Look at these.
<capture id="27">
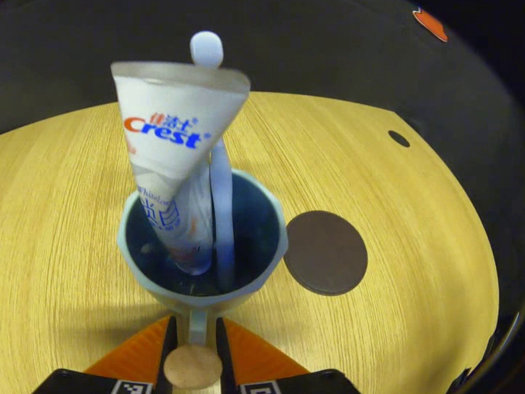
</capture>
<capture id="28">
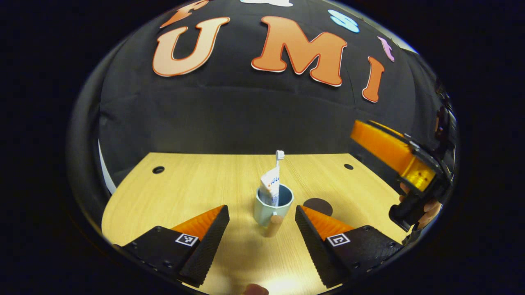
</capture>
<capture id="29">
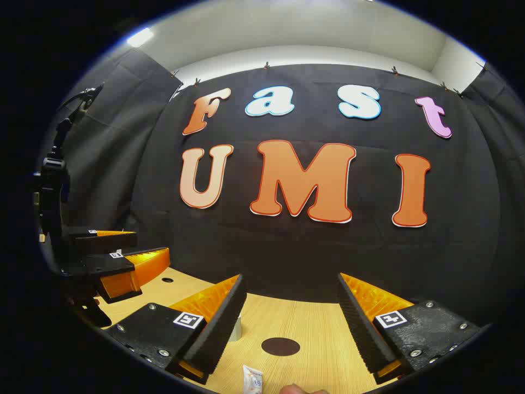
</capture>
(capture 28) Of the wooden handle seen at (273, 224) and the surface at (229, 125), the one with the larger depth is the surface at (229, 125).
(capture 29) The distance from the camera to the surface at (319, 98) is 23.3 inches.
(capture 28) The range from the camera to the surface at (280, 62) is 14.6 inches.
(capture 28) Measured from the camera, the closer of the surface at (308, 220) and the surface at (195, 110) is the surface at (308, 220).
